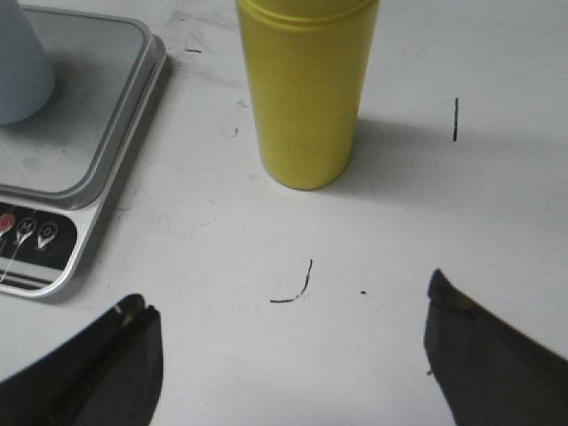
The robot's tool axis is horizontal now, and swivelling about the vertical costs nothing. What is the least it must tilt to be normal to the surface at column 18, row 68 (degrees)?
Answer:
8°
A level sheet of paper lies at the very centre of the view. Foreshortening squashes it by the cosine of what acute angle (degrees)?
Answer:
24°
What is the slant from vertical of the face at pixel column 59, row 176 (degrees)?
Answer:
88°
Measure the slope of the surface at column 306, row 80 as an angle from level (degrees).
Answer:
89°
